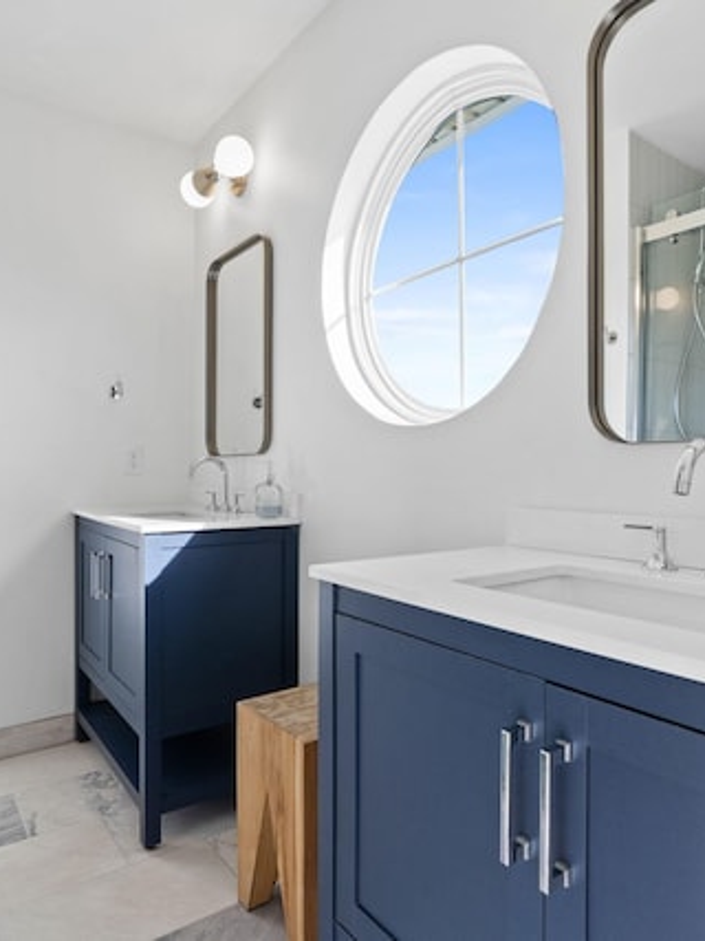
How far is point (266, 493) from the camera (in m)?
2.393
